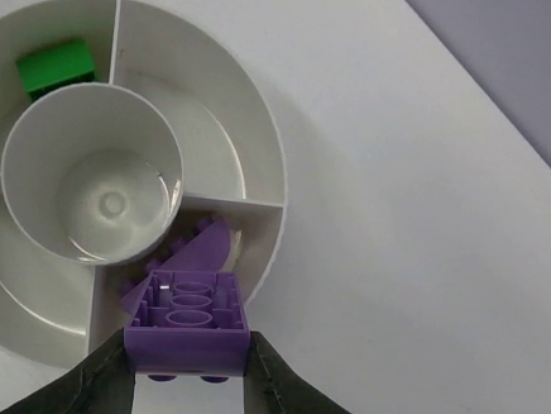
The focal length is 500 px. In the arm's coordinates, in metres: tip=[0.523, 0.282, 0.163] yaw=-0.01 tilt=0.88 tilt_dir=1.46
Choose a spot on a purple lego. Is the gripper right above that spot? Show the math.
Purple lego: at (188, 327)
Going straight down, the gripper lands at: (188, 341)
Gap right in the picture ≈ 0.000 m
Gap up in the picture ≈ 0.005 m
Picture right, in the arm's axes = (cos(yaw), sin(yaw)) = (cos(-0.01), sin(-0.01)) = (1.000, -0.010)
Picture up, in the arm's axes = (-sin(yaw), cos(yaw)) = (0.010, 1.000)
Move = gap right × picture right + gap up × picture up = 0.000 × (1.000, -0.010) + 0.005 × (0.010, 1.000) = (0.000, 0.005) m
Target = tip + move = (0.523, 0.282) + (0.000, 0.005) = (0.523, 0.287) m
Distance to move = √(0.000² + 0.005²) = 0.005 m
Lined up (within 0.02 m)? 0.005 < 0.02, so yes
